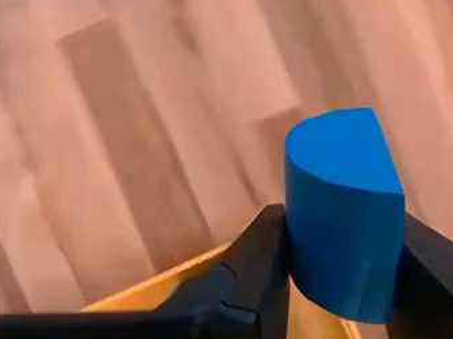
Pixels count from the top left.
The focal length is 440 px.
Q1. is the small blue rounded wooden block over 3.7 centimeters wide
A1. Nope.

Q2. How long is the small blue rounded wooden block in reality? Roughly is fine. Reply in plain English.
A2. Best guess, 5 centimeters.

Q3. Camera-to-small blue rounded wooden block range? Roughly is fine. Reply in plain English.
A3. Approximately 8 centimeters.

